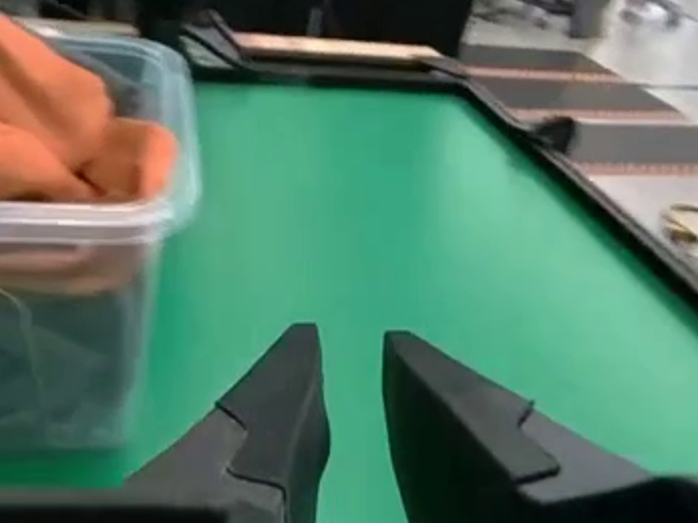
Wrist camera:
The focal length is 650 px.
> Give me the range from the camera to the surface at [509, 97]. Report lengths in m. Tell me briefly.
That's 3.63 m.
> Give me the range from the camera to the surface at [684, 43]. Report lengths in m. Tell me briefly.
That's 5.12 m.
> Give me the range from the camera to the surface at [423, 119]. Report lengths in m. Tell me briefly.
That's 0.76 m.
> Give me the range from the camera to the surface at [135, 200]. Report lengths in m. Tell me briefly.
That's 0.24 m.
> Give me the range from the camera to the surface at [690, 159]. Report lengths in m. Tell me briefly.
That's 3.36 m.
